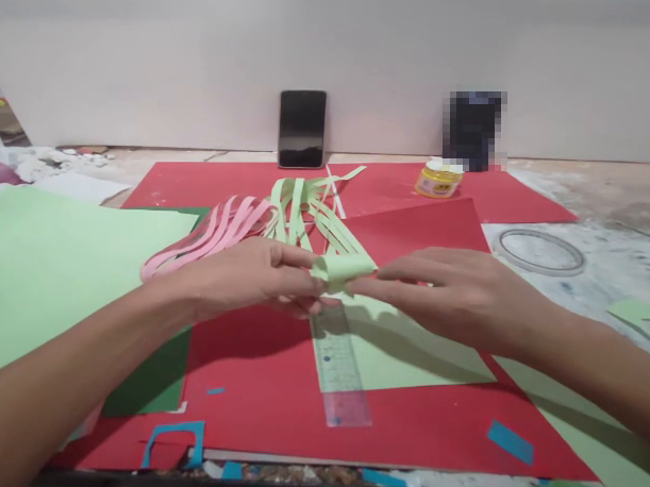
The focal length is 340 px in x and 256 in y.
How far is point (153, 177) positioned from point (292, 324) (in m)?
0.385

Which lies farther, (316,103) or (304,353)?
(316,103)

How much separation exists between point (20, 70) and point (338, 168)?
1.846 ft

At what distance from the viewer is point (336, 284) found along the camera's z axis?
273 millimetres

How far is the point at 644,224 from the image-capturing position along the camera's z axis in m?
0.495

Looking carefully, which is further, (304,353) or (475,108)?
(475,108)

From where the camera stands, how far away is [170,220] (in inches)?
15.45

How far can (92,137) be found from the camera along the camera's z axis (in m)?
0.548

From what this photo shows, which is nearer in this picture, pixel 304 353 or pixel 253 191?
pixel 304 353

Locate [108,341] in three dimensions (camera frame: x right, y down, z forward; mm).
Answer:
(-124, 74, 189)

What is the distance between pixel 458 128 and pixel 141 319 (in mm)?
552

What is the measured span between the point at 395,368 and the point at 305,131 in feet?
1.460

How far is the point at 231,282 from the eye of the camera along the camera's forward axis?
0.211 m

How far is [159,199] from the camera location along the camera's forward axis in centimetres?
44.4

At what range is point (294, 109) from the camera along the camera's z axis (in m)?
0.498

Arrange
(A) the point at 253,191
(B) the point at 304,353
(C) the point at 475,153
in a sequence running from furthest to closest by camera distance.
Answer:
(C) the point at 475,153 > (A) the point at 253,191 > (B) the point at 304,353

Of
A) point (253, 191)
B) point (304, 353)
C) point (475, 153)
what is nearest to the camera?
point (304, 353)

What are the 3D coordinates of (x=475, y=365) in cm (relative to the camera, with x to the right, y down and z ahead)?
(11.2, 12.0, 29.6)

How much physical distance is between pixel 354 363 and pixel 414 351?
0.165 feet

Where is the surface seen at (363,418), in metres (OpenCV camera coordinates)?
(0.023, 0.153, 0.255)

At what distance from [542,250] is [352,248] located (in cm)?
21.7

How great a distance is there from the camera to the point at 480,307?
8.42 inches

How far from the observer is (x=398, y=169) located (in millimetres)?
568
